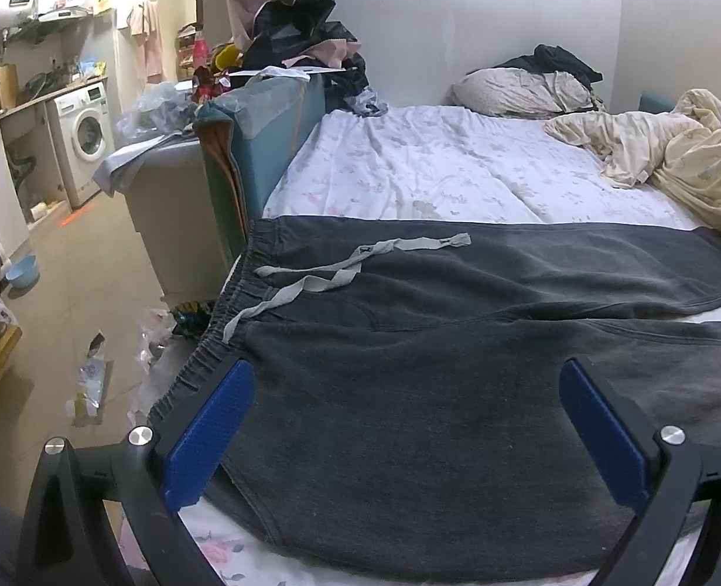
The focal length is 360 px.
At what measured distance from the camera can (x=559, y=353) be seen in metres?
0.321

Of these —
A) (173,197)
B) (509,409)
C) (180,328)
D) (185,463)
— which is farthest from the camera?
(180,328)

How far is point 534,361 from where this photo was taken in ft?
1.040

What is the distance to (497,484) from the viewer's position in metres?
0.238

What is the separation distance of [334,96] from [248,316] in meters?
1.175

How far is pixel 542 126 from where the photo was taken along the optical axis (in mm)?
1168

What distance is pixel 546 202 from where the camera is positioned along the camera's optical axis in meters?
0.601

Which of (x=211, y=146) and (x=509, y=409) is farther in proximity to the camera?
(x=211, y=146)

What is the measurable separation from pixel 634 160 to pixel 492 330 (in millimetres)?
759

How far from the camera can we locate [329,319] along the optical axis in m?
0.384

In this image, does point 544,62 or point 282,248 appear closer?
point 282,248

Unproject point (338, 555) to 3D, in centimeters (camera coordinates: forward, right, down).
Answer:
(20.6, -2.2, 18.6)

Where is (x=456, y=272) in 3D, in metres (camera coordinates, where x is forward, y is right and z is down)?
(0.444, 0.121, -0.026)

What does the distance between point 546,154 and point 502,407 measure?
34.40 inches

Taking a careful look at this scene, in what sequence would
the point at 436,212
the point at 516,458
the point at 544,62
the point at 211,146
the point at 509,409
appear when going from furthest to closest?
the point at 544,62, the point at 436,212, the point at 211,146, the point at 509,409, the point at 516,458

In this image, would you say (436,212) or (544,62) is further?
(544,62)

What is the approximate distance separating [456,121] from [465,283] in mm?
932

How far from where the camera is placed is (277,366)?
32.0cm

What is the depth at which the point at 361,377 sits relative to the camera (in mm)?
321

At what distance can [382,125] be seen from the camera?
107.5cm

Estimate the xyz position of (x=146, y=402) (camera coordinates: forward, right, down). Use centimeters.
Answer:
(75.0, -53.4, 27.9)

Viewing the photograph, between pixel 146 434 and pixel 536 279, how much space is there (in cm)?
46.3

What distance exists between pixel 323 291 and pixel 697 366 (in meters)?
0.462
